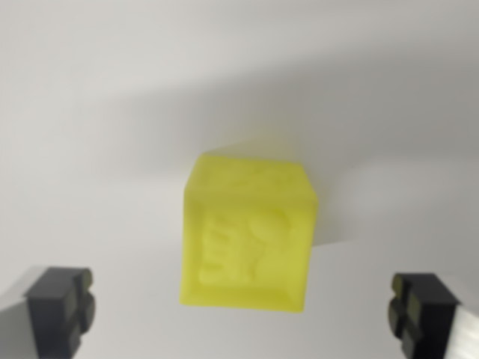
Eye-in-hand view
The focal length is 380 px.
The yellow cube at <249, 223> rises 0.061 metres from the tabletop.
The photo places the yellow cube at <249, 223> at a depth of 0.151 metres.
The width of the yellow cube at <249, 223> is 0.052 metres.
